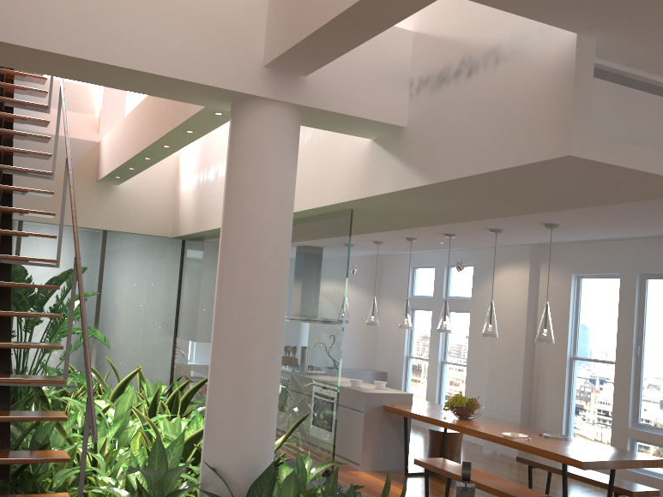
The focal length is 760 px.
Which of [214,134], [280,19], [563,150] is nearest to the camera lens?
[563,150]

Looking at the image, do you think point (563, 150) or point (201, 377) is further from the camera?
point (201, 377)

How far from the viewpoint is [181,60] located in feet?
10.6

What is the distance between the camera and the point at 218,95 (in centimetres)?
343

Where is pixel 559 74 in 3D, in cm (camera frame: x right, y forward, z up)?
(83, 279, 63)

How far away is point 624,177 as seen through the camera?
3002 mm

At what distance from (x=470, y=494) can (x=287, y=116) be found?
2102 mm

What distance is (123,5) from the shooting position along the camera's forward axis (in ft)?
10.3

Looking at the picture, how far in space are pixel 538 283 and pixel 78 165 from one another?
5.71 metres

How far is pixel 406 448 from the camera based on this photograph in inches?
312

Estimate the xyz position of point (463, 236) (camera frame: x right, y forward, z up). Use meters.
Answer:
(1.35, 7.77, 0.12)

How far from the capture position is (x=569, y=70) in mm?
2741

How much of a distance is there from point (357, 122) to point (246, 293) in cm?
102

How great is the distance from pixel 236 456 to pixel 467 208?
1811 mm

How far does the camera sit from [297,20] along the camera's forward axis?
3084 mm

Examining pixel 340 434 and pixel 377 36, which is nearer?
pixel 377 36

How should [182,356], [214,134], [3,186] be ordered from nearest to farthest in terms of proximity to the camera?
1. [3,186]
2. [214,134]
3. [182,356]

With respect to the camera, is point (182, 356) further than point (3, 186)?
Yes

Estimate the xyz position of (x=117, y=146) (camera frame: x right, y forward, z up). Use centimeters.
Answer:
(-179, 641, 86)

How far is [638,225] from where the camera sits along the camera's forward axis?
6.04 metres

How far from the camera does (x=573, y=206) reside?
380 centimetres

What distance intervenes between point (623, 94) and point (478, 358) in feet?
25.9

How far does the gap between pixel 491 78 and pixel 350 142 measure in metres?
1.23
